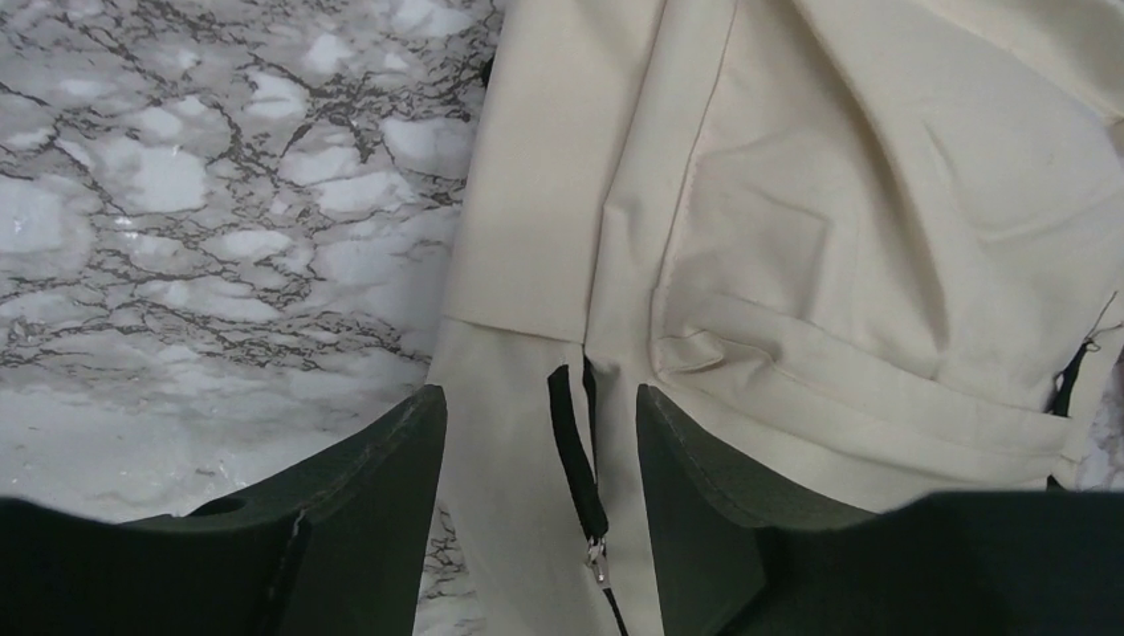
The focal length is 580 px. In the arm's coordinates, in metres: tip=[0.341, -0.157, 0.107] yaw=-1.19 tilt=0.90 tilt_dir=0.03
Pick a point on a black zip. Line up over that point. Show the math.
Black zip: pixel (573, 452)
Spot straight below the gripper: (481, 372)
Error right in the picture ≈ 0.013 m
Error up in the picture ≈ -0.017 m
Picture right, in the arm's axes = (cos(yaw), sin(yaw)) = (cos(-1.19), sin(-1.19)) = (0.372, -0.928)
Picture up, in the arm's axes = (-sin(yaw), cos(yaw)) = (0.928, 0.372)
Move = error right × picture right + error up × picture up = 0.013 × (0.372, -0.928) + (-0.017) × (0.928, 0.372) = (-0.011, -0.018) m
New position = tip + move = (0.341, -0.157) + (-0.011, -0.018) = (0.330, -0.175) m
Length of the move = √((-0.011)² + (-0.018)²) = 0.021 m
Already lined up (within 0.02 m)? 0.021 ≥ 0.02, so no
